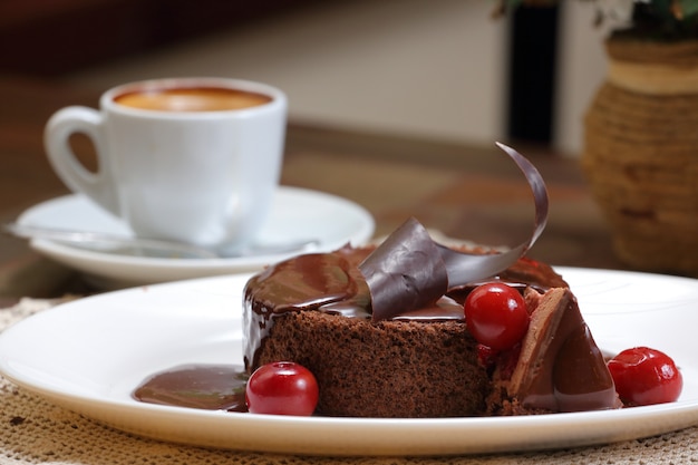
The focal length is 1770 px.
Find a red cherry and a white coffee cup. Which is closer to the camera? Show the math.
Red cherry: pixel (646, 377), depth ≈ 45.9 cm
White coffee cup: pixel (178, 156), depth ≈ 62.8 cm
Comparison: 45.9 < 62.8
Closer to the camera: red cherry
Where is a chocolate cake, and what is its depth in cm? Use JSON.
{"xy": [424, 330], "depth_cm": 46.2}
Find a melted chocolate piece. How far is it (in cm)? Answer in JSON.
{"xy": [561, 361], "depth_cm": 44.5}
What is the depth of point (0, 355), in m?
0.46
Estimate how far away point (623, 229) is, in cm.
64.1
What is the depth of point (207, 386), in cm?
48.2
